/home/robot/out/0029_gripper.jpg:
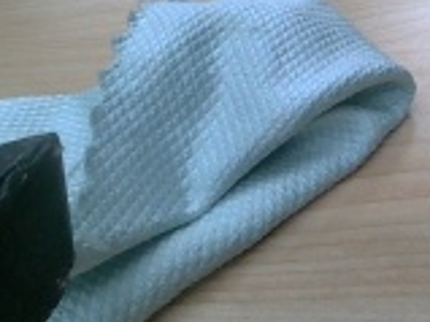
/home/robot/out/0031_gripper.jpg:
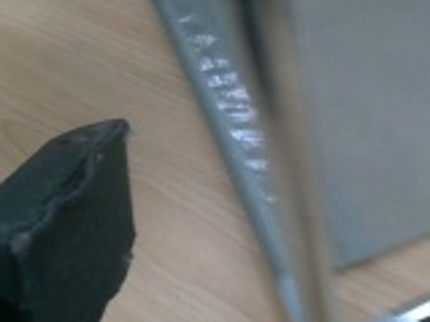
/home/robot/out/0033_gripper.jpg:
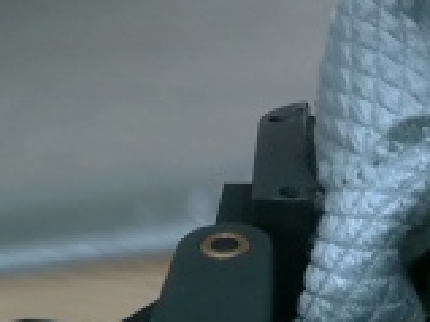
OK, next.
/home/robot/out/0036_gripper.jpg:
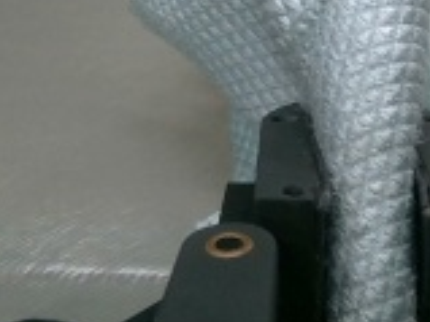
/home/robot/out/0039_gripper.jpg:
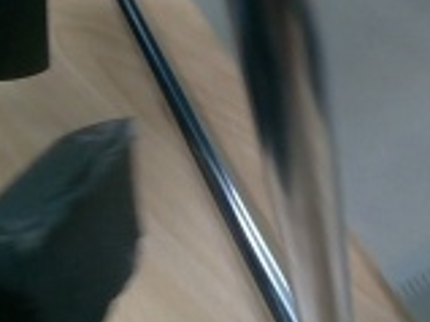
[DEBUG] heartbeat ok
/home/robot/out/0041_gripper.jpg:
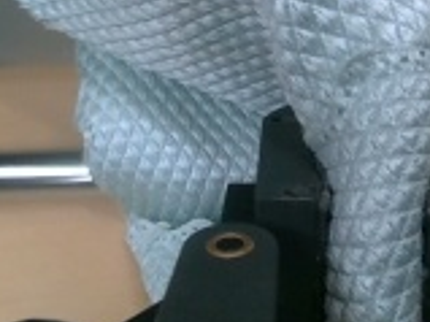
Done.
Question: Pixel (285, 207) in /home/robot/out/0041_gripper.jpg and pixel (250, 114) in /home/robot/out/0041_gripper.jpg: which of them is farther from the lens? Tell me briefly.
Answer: Pixel (250, 114) in /home/robot/out/0041_gripper.jpg.

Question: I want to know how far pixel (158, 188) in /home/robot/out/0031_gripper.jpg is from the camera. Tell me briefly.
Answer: 23.5 centimetres from the camera.

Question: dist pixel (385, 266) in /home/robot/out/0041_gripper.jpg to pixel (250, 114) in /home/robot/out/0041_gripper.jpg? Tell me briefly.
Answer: Straight line: 3.5 centimetres.

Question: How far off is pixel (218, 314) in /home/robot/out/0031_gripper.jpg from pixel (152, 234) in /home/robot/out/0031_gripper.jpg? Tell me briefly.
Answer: About 4.3 centimetres.

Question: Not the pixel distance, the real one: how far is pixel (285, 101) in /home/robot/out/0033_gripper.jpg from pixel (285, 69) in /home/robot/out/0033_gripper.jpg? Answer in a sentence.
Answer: That's roughly 1.5 centimetres.

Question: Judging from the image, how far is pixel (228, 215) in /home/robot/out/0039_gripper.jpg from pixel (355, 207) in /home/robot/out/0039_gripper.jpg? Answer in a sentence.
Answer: My estimate is 4.1 centimetres.

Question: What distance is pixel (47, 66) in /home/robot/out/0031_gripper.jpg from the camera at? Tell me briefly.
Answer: Approximately 30.3 centimetres.

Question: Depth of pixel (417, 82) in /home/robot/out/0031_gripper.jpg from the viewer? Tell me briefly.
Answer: Depth: 24.3 centimetres.

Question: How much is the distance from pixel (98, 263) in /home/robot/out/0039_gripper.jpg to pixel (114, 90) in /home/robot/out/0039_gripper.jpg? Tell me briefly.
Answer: Best guess: 17.9 centimetres.

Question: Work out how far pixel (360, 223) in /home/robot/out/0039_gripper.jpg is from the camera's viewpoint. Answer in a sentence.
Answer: The depth is 18.1 centimetres.

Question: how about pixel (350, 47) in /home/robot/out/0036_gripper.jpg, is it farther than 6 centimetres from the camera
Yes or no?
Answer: Yes

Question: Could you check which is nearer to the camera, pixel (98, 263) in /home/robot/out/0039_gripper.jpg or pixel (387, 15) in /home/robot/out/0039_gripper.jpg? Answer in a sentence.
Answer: Pixel (98, 263) in /home/robot/out/0039_gripper.jpg is closest.

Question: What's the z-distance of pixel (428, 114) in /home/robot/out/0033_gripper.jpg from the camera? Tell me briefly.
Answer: About 7.5 centimetres from the camera.

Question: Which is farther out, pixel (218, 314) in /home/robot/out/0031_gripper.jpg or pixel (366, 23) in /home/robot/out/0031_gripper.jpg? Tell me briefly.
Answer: Probably pixel (366, 23) in /home/robot/out/0031_gripper.jpg.

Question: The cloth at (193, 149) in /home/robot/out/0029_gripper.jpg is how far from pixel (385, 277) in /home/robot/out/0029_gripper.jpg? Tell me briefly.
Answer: 6.1 centimetres or so.

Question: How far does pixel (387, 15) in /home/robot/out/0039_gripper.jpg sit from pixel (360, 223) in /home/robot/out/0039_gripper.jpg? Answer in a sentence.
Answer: The distance is about 10.7 centimetres.

